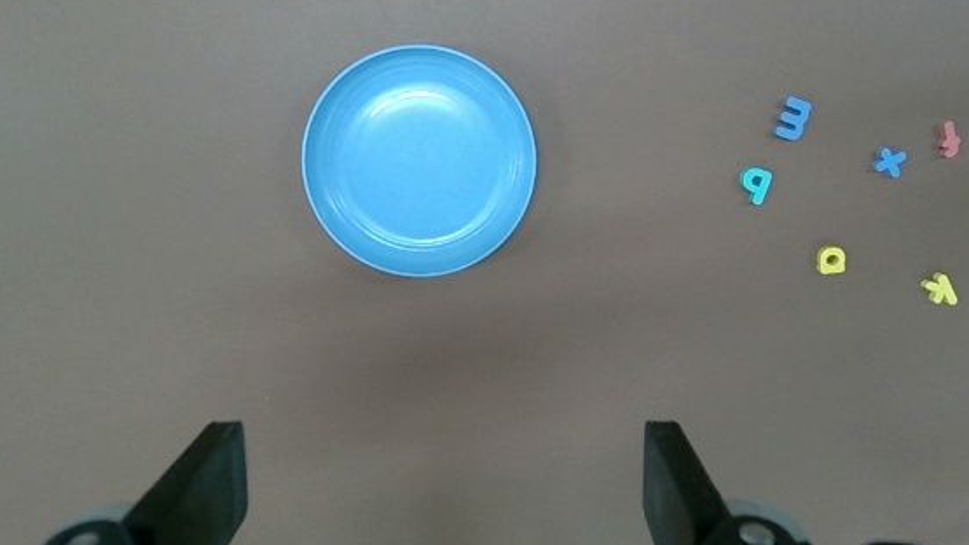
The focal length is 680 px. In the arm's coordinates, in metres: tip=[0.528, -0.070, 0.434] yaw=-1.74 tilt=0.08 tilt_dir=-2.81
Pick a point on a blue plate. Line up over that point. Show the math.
Blue plate: pixel (419, 156)
Going straight down, the gripper lands at: (457, 173)
Error right in the picture: about -0.033 m
Error up in the picture: about 0.016 m
Picture right, in the arm's axes = (cos(yaw), sin(yaw)) = (cos(-1.74), sin(-1.74)) = (-0.168, -0.986)
Picture up, in the arm's axes = (-sin(yaw), cos(yaw)) = (0.986, -0.168)
Move = error right * picture right + error up * picture up = -0.033 * (-0.168, -0.986) + 0.016 * (0.986, -0.168) = (0.021, 0.030) m
Goal = tip + move = (0.528, -0.070) + (0.021, 0.030) = (0.549, -0.040) m
Length of the move = sqrt(0.021^2 + 0.030^2) = 0.037 m
Lined up before the move (within 0.02 m)? 0.037 >= 0.02, so no
